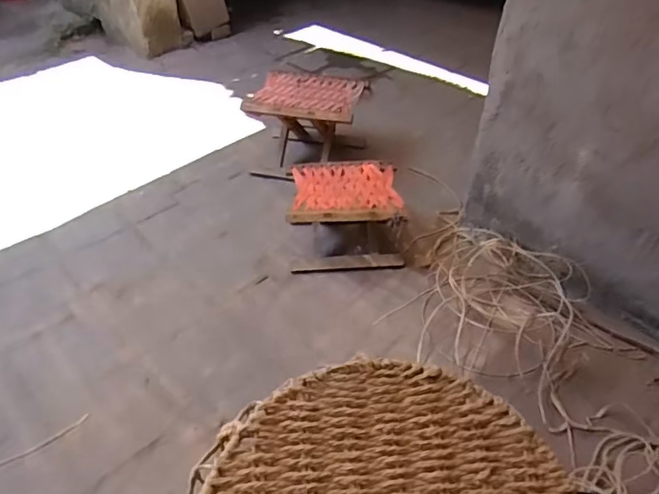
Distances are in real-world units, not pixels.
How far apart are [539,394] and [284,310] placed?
578 mm

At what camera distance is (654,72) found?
949mm

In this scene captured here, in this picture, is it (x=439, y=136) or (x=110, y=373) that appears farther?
(x=439, y=136)

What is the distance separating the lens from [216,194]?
159.8 cm

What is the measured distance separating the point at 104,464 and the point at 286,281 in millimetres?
571

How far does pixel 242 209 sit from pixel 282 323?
42.8cm

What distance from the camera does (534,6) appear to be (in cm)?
105.0

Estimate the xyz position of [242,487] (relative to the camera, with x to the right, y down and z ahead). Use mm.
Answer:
(-58, 159, 348)

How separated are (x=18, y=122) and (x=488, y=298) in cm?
202.2

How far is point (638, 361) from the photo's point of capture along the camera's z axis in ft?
3.932

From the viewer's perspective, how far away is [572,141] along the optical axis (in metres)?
1.137

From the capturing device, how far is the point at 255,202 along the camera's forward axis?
1551 millimetres

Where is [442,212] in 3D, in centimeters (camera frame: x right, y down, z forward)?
(33.3, -10.3, 158.2)

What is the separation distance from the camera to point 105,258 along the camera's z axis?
141.1 centimetres

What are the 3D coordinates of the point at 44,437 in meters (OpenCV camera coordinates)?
(-0.552, 0.370, 1.019)

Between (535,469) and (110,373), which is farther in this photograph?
(110,373)

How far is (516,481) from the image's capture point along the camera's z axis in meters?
0.388

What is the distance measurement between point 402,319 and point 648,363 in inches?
21.64

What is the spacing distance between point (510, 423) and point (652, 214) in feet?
2.884

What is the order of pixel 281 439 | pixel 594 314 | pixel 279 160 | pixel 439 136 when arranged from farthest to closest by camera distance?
pixel 439 136 > pixel 279 160 > pixel 594 314 > pixel 281 439

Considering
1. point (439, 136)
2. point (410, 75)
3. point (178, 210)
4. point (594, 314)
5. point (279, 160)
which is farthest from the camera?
point (410, 75)

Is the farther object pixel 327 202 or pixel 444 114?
pixel 444 114

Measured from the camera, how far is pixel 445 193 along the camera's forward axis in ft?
5.311
